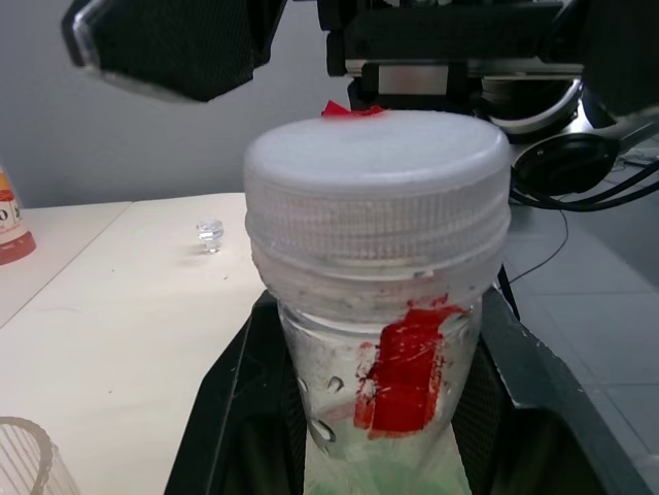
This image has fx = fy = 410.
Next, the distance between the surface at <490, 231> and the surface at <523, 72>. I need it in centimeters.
6.2 centimeters

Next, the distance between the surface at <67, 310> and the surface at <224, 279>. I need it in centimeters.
14.1 centimeters

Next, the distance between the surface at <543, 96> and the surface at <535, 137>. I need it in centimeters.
3.2 centimeters

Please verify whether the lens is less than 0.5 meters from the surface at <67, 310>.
yep

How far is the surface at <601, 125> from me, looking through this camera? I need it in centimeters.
24.7 centimeters

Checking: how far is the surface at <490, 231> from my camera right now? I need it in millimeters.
55 millimeters

